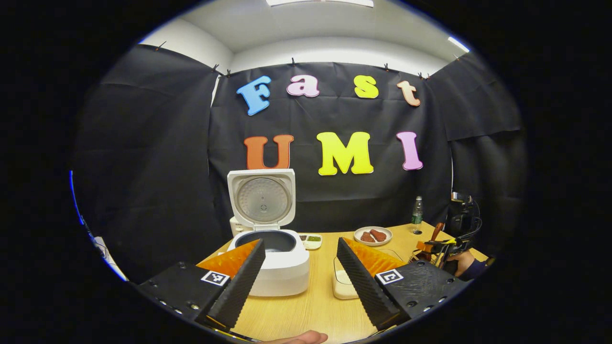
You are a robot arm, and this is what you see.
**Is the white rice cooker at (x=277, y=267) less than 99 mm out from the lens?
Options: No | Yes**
No

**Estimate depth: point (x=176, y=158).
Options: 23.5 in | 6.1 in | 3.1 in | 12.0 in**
23.5 in

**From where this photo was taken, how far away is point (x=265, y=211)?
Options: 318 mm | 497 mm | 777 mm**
497 mm

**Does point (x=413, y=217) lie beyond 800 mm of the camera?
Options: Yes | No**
No

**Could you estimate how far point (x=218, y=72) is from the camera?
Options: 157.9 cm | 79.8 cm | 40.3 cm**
79.8 cm

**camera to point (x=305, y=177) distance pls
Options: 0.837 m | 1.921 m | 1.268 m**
0.837 m

